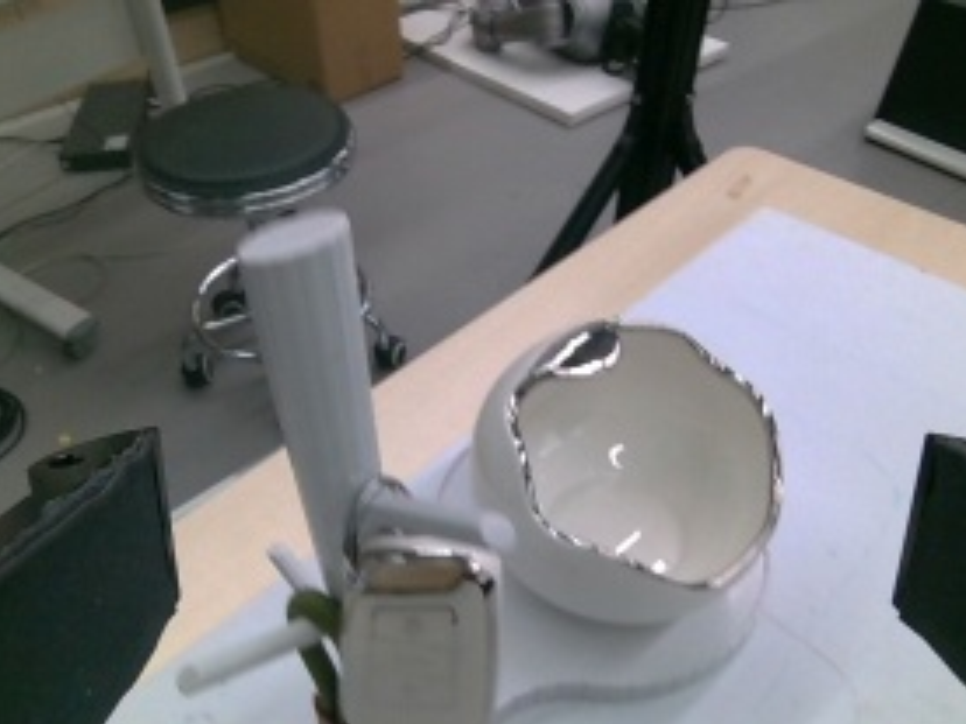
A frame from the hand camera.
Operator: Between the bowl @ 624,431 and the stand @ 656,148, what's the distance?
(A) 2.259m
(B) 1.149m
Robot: (B) 1.149m
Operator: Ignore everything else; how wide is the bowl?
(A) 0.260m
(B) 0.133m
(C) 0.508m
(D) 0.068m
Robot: (B) 0.133m
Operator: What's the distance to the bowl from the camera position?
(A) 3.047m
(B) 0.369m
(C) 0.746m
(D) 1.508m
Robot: (B) 0.369m
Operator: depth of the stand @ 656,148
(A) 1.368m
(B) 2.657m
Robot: (A) 1.368m
